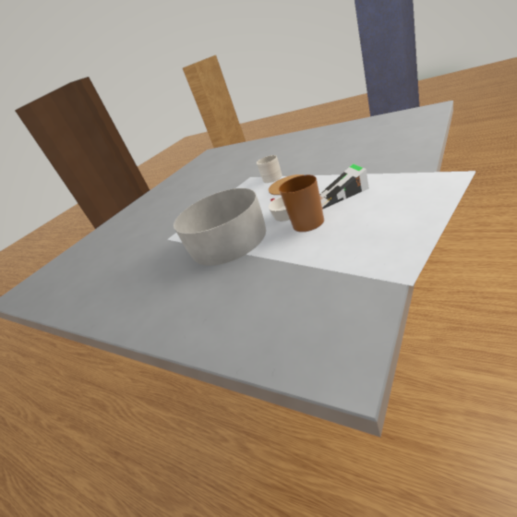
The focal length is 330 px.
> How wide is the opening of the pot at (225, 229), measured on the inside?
0.16 metres
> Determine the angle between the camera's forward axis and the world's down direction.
59°
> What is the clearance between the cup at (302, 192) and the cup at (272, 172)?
0.23 metres
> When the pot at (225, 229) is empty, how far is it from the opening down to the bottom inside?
0.07 metres
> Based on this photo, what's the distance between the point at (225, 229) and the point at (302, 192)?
0.14 metres
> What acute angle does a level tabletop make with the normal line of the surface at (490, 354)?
90°
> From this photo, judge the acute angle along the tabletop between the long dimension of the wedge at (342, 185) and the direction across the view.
17°
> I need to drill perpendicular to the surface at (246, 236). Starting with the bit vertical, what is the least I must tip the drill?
86°
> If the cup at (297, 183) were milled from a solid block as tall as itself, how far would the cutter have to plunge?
0.08 metres
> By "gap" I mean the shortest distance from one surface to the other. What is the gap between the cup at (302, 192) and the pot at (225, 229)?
0.04 metres
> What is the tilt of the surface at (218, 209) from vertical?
3°
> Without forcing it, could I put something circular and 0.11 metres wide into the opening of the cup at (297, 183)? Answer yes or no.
no
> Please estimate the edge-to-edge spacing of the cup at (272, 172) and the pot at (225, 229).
0.18 metres
